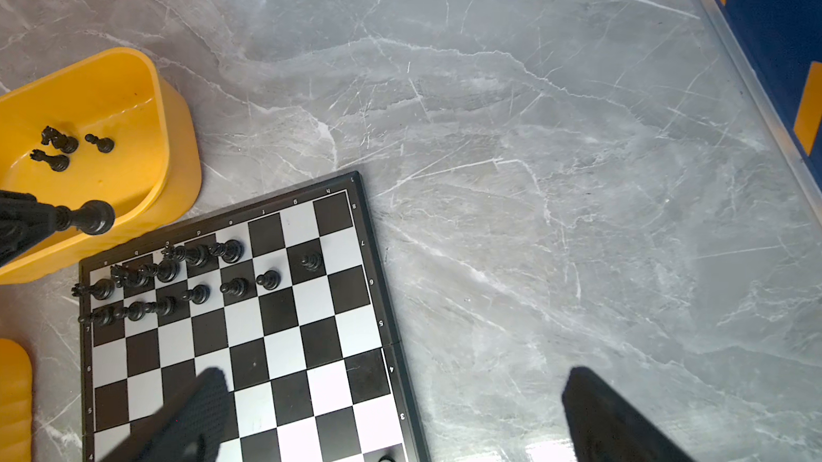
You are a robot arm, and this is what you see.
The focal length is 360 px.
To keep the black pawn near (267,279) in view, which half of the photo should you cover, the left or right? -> right
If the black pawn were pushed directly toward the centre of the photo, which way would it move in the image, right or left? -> right
